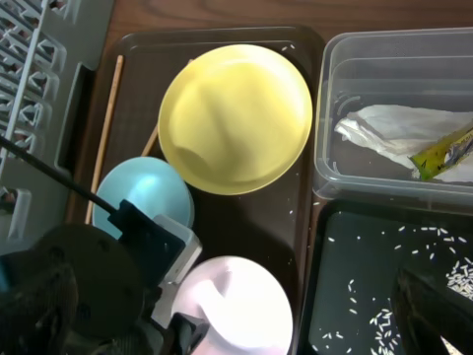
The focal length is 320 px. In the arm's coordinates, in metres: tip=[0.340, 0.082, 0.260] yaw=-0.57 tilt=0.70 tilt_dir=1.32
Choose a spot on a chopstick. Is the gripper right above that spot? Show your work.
Chopstick: pixel (119, 59)
Spot straight below the gripper: (294, 262)
Offset right in the picture ≈ -0.231 m
Offset up in the picture ≈ 0.273 m
Picture right, in the arm's axes = (cos(yaw), sin(yaw)) = (cos(-0.57), sin(-0.57)) = (0.842, -0.540)
Picture up, in the arm's axes = (-sin(yaw), cos(yaw)) = (0.540, 0.842)
Move = offset right × picture right + offset up × picture up = -0.231 × (0.842, -0.540) + 0.273 × (0.540, 0.842) = (-0.047, 0.355) m
Goal = tip + move = (0.340, 0.082) + (-0.047, 0.355) = (0.293, 0.437) m
Length of the move = √((-0.047)² + 0.355²) = 0.358 m
Lined up (within 0.02 m)? 0.358 ≥ 0.02, so no
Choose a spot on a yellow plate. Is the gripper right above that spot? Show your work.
Yellow plate: pixel (236, 114)
Spot straight below the gripper: (294, 262)
Offset right in the picture ≈ -0.063 m
Offset up in the picture ≈ 0.175 m
Picture right, in the arm's axes = (cos(yaw), sin(yaw)) = (cos(-0.57), sin(-0.57)) = (0.842, -0.540)
Picture up, in the arm's axes = (-sin(yaw), cos(yaw)) = (0.540, 0.842)
Move = offset right × picture right + offset up × picture up = -0.063 × (0.842, -0.540) + 0.175 × (0.540, 0.842) = (0.041, 0.181) m
Goal = tip + move = (0.340, 0.082) + (0.041, 0.181) = (0.381, 0.263) m
Length of the move = √(0.041² + 0.181²) = 0.186 m
Lined up (within 0.02 m)? 0.186 ≥ 0.02, so no
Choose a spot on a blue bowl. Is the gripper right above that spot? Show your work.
Blue bowl: pixel (144, 181)
Spot straight below the gripper: (294, 262)
Offset right in the picture ≈ -0.168 m
Offset up in the picture ≈ 0.091 m
Picture right, in the arm's axes = (cos(yaw), sin(yaw)) = (cos(-0.57), sin(-0.57)) = (0.842, -0.540)
Picture up, in the arm's axes = (-sin(yaw), cos(yaw)) = (0.540, 0.842)
Move = offset right × picture right + offset up × picture up = -0.168 × (0.842, -0.540) + 0.091 × (0.540, 0.842) = (-0.092, 0.167) m
Goal = tip + move = (0.340, 0.082) + (-0.092, 0.167) = (0.248, 0.249) m
Length of the move = √((-0.092)² + 0.167²) = 0.191 m
Lined up (within 0.02 m)? 0.191 ≥ 0.02, so no
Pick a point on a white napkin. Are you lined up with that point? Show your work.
White napkin: pixel (395, 129)
Spot straight below the gripper: (294, 262)
Offset right in the picture ≈ 0.108 m
Offset up in the picture ≈ 0.133 m
Picture right, in the arm's axes = (cos(yaw), sin(yaw)) = (cos(-0.57), sin(-0.57)) = (0.842, -0.540)
Picture up, in the arm's axes = (-sin(yaw), cos(yaw)) = (0.540, 0.842)
Move = offset right × picture right + offset up × picture up = 0.108 × (0.842, -0.540) + 0.133 × (0.540, 0.842) = (0.163, 0.054) m
Goal = tip + move = (0.340, 0.082) + (0.163, 0.054) = (0.503, 0.136) m
Length of the move = √(0.163² + 0.054²) = 0.172 m
Lined up (within 0.02 m)? 0.172 ≥ 0.02, so no
